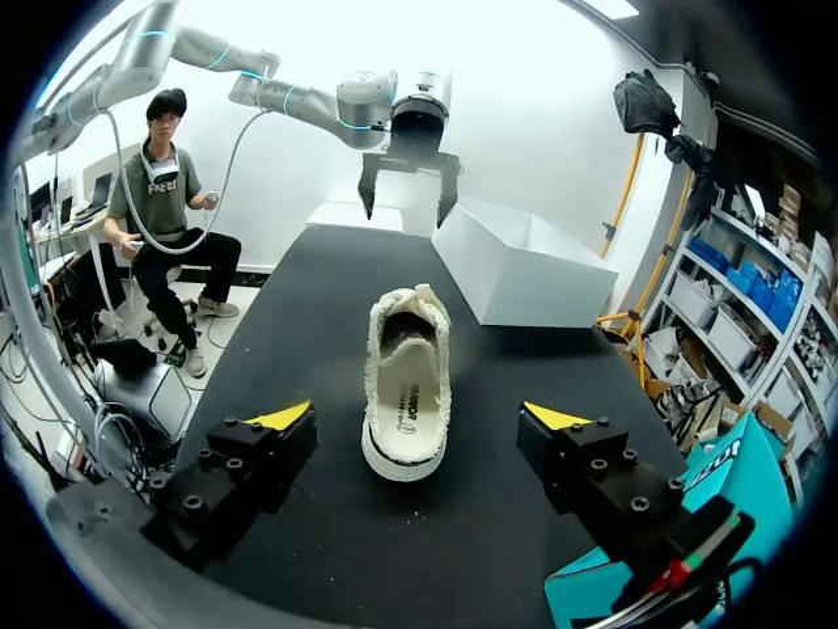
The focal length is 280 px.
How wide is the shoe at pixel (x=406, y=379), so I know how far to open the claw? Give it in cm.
approx. 7.5 cm

